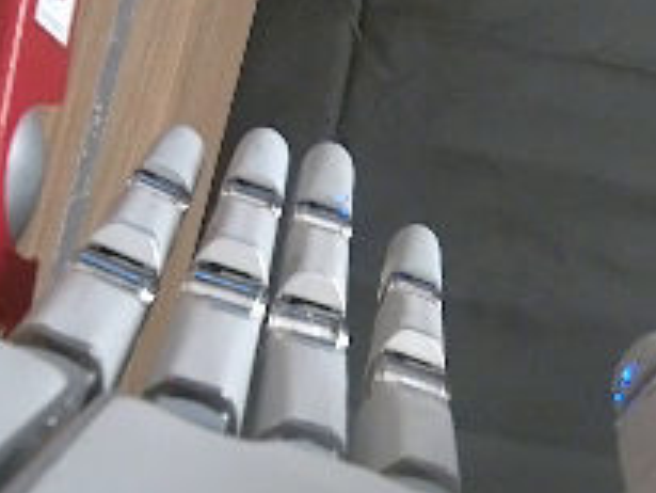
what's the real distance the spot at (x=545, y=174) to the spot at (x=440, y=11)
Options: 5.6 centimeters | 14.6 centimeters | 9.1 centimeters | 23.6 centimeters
14.6 centimeters
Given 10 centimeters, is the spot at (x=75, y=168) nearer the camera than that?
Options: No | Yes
No
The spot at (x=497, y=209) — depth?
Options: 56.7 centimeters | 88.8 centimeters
56.7 centimeters
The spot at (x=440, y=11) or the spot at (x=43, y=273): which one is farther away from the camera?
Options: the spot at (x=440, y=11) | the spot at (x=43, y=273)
the spot at (x=440, y=11)
